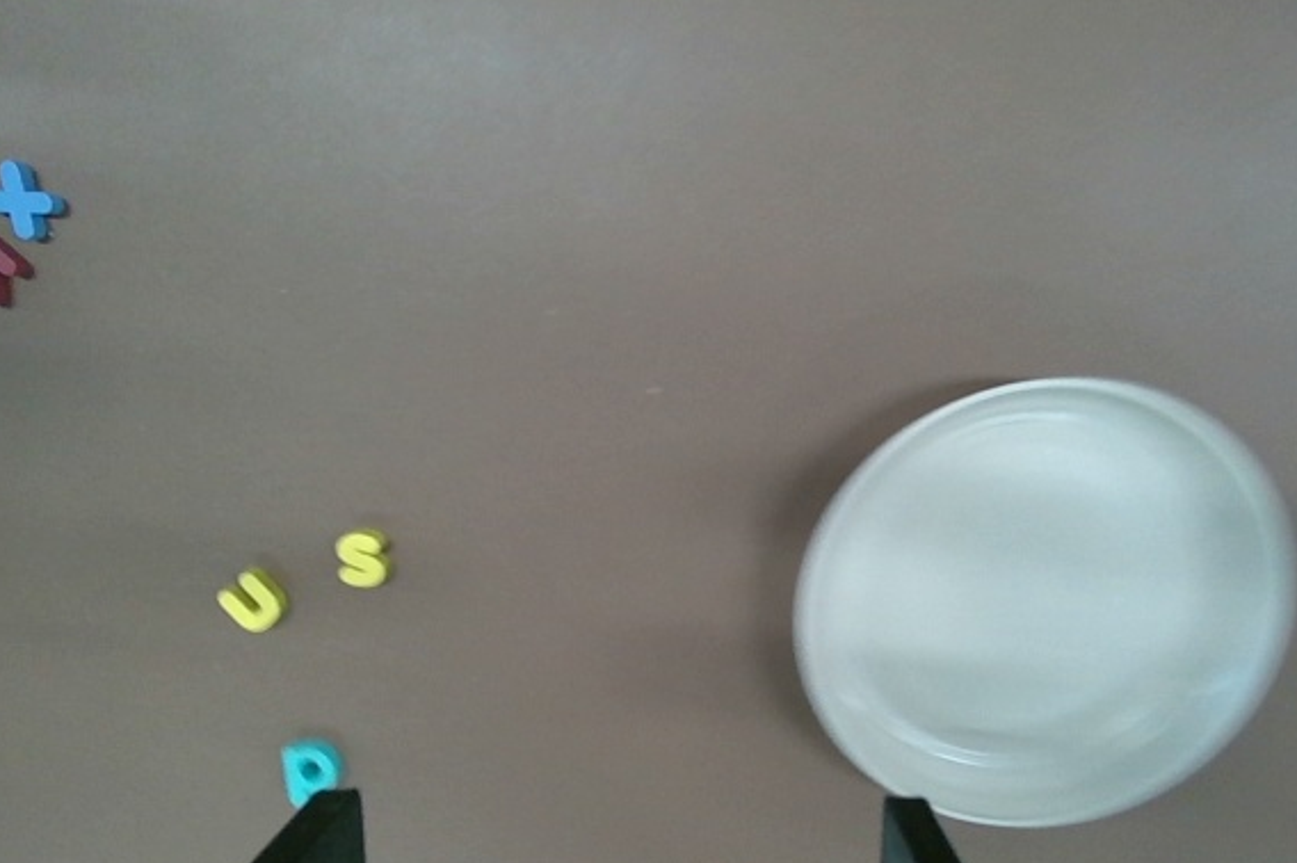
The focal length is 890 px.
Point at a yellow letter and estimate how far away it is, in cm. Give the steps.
Pixel: (359, 549)
Opposite edges: (363, 530), (363, 587)
Size in pixels = 587 - 530 = 57 px
Real size: about 2.6 cm
Distance from the camera = focal length * real size / size in pixels = 890 * 2.6 / 57 = 40.6 cm
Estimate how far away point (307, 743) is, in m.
0.421
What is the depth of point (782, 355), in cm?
36.5
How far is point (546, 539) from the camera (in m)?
0.391
